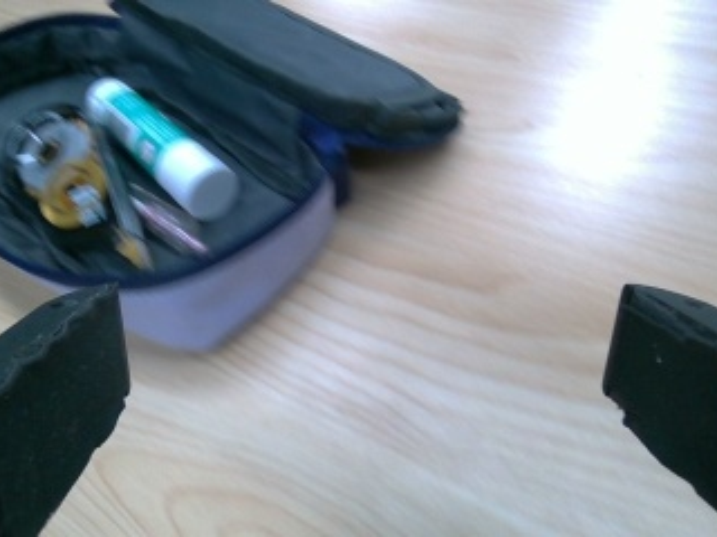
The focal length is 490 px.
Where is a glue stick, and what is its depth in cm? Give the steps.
Location: (187, 171)
Opposite edges: (144, 165), (178, 126)
Apparent span = √((178 - 144)² + (165 - 126)²) = 52 px
Actual span ≈ 2.3 cm
Depth = focal length · actual span / apparent span = 490 · 2.3 / 52 = 21.7 cm
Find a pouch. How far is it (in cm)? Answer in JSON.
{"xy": [283, 95], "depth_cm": 20.6}
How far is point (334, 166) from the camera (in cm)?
19.5
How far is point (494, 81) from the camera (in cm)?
27.0
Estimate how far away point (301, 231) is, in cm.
18.3
